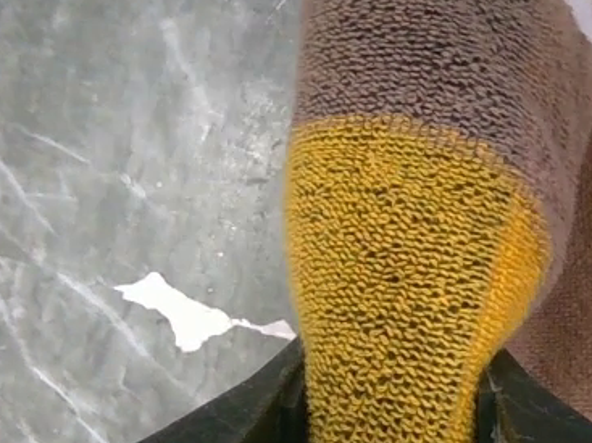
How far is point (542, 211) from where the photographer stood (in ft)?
0.375

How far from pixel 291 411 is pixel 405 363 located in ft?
0.061

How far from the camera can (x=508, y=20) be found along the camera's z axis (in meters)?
0.123

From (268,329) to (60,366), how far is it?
68 mm

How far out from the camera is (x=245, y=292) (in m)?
0.220

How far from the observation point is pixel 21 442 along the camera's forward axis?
234 millimetres

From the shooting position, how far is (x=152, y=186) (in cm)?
23.5

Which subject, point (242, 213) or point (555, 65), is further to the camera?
point (242, 213)

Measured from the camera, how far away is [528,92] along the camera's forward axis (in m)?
0.120

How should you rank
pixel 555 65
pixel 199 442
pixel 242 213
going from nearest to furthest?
pixel 199 442 → pixel 555 65 → pixel 242 213

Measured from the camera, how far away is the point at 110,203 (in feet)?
0.781

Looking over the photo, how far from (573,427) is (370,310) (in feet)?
0.119

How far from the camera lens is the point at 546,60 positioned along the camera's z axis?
12.5 cm

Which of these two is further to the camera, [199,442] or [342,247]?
[342,247]

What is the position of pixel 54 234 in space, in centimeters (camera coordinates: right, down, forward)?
(-7.6, 0.5, 24.2)

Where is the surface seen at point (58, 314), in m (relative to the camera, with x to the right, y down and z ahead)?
(-0.073, 0.030, 0.237)

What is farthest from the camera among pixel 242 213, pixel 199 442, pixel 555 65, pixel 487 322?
pixel 242 213

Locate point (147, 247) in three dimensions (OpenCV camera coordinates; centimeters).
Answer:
(-4.5, 0.8, 23.2)

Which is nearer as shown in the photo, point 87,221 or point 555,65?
point 555,65

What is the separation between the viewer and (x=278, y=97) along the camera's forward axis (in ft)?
0.746

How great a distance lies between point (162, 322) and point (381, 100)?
134mm

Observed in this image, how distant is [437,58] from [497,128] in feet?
0.051
